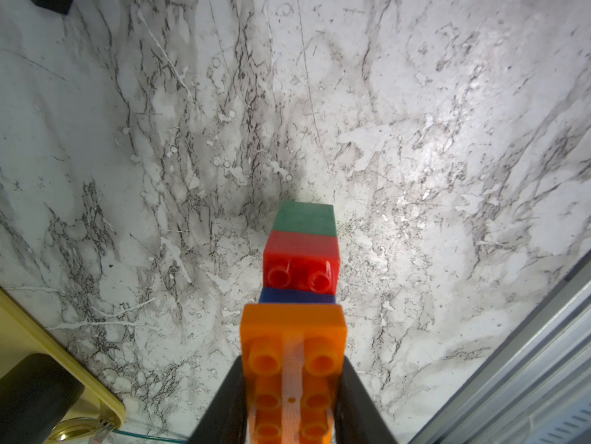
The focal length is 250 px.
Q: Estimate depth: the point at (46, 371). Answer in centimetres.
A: 26.5 cm
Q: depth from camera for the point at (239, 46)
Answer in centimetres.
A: 14.2 cm
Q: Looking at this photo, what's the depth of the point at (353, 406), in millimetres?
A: 68 mm
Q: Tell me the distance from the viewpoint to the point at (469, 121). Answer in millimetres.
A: 155 mm
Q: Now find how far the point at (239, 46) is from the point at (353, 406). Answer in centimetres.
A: 16.6 cm
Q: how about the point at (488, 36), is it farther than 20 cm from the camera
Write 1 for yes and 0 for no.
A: 0
